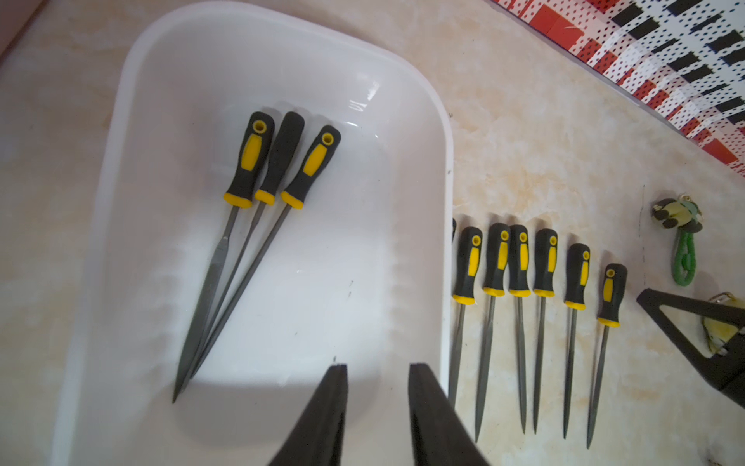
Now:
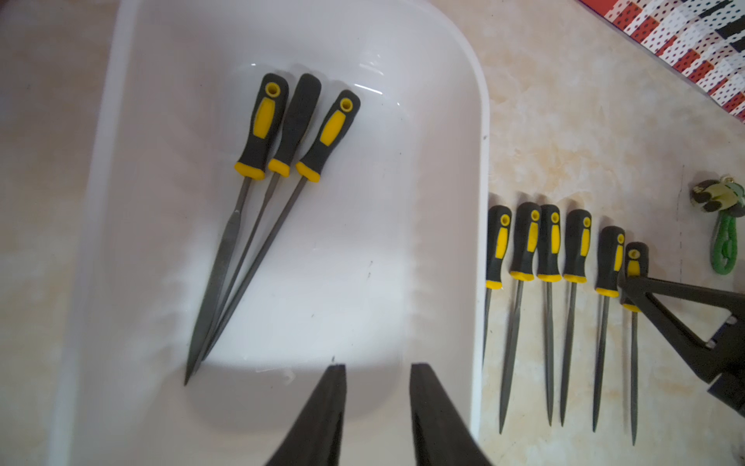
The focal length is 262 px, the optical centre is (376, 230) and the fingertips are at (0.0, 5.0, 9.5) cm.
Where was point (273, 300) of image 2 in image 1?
[259, 319]
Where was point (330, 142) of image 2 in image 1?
[313, 172]
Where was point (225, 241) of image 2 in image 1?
[213, 265]
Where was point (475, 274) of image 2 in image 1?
[441, 292]
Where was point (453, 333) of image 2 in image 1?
[423, 348]
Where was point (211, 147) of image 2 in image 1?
[202, 178]
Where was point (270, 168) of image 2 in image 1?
[257, 197]
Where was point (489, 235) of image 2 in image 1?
[460, 254]
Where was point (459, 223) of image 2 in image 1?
[428, 246]
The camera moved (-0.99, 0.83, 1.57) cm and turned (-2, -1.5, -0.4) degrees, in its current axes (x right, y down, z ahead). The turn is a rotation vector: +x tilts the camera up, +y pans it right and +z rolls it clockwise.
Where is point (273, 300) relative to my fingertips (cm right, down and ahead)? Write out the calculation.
In image 1: (259, 319)
Lens distortion: small
With the camera's turn undone = (259, 319) rotated by (2, 1.5, 0.4) degrees = (268, 307)
Disparity in y = 307 - 300 = 7 px, too small to triangulate
Depth by eye: about 16.5 cm
Right of the camera: about -6.5 cm
Down from the camera: about 4.1 cm
From the fingertips = (right, down, depth) - fingertips = (-6.5, 4.1, 16.5) - (0.0, 5.0, 9.5) = (-6.5, -0.9, 7.0) cm
Would the fingertips close on that exact spot? no
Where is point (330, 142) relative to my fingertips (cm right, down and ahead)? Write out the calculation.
In image 1: (313, 172)
Lens distortion: small, but non-square pixels can throw off triangulation
Depth by eye: about 16.6 cm
Right of the camera: about -2.9 cm
Down from the camera: about -5.2 cm
From the fingertips = (right, down, depth) - fingertips = (-2.9, -5.2, 16.6) - (0.0, 5.0, 9.5) = (-2.9, -10.2, 7.1) cm
Would the fingertips close on that exact spot? no
